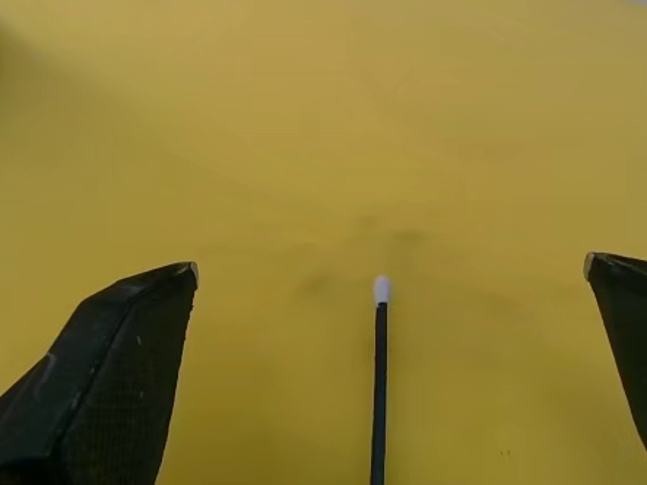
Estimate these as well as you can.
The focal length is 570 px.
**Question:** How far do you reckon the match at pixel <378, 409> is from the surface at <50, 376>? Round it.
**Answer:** 8 centimeters.

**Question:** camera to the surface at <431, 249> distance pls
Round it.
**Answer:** 16 centimeters.

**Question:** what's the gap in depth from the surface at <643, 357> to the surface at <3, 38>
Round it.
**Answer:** 12 centimeters.

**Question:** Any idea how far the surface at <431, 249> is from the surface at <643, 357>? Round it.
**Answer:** 8 centimeters.

